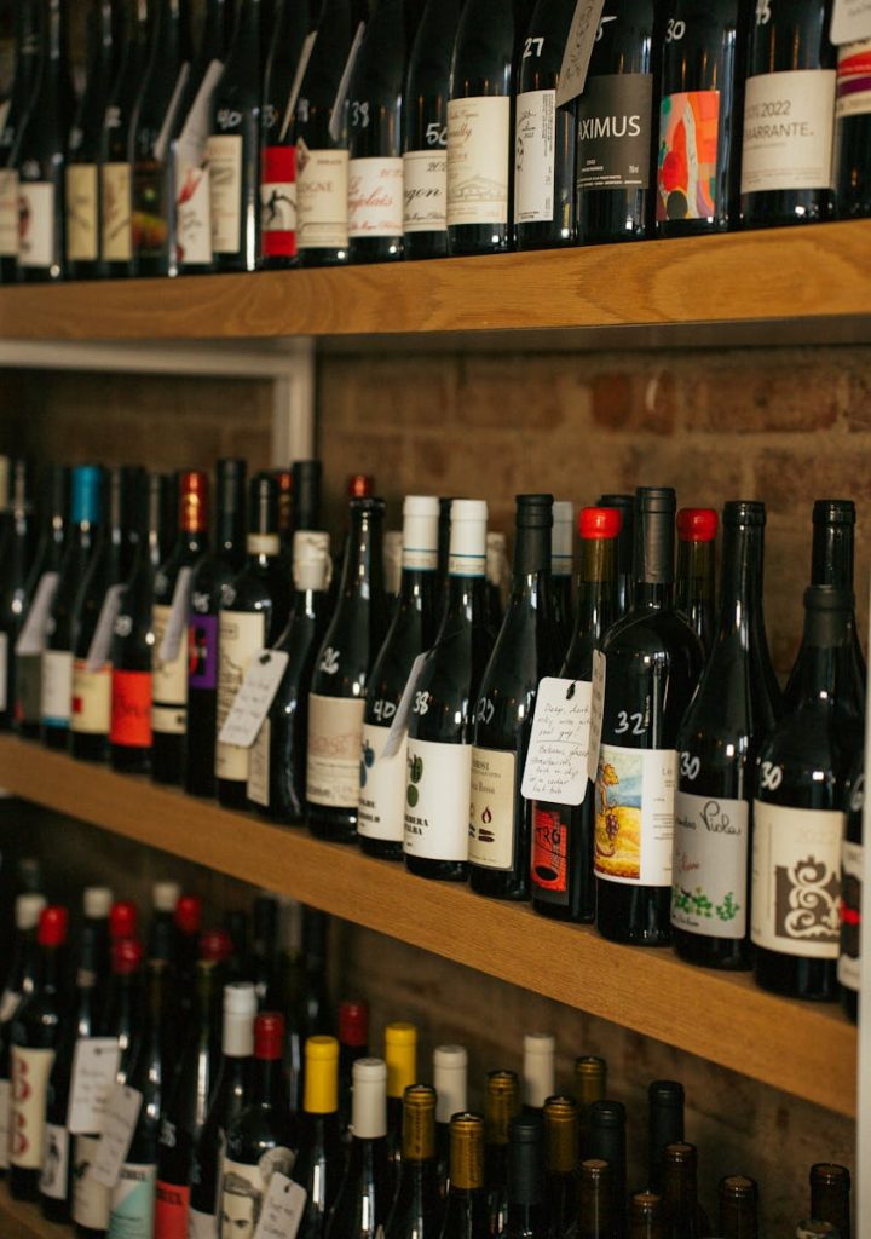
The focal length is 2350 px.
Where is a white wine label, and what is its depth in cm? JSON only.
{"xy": [229, 681], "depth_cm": 181.9}
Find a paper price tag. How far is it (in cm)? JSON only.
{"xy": [115, 1134], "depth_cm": 197.4}
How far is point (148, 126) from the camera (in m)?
2.04
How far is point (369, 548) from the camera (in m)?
1.82
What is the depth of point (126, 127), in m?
2.09
